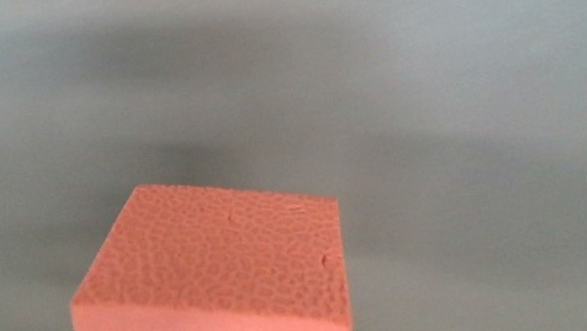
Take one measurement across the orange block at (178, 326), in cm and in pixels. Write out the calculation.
Real size: about 6.0 cm
Edge pixels: (75, 326), (350, 326)
Size in the image = 350 - 75 = 275 px
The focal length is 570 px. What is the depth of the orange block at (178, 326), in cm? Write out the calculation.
Depth = focal length * real size / size in the image = 570 * 6.0 / 275 = 12.4 cm
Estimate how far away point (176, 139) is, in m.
0.29
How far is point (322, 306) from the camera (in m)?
0.12
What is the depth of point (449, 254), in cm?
28.0
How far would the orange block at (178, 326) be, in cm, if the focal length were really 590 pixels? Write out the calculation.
Depth = focal length * real size / size in the image = 590 * 6.0 / 275 = 12.9 cm
